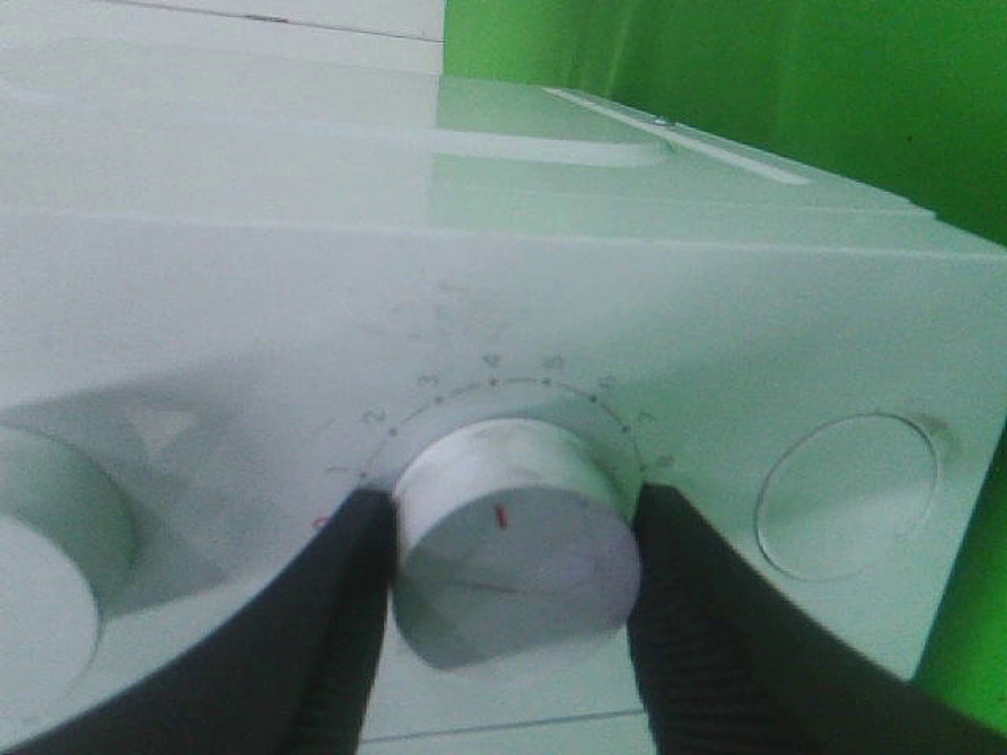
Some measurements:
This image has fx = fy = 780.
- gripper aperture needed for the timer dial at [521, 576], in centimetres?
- 3.1 cm wide.
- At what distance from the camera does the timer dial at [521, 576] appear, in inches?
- It's 4.2 in away.
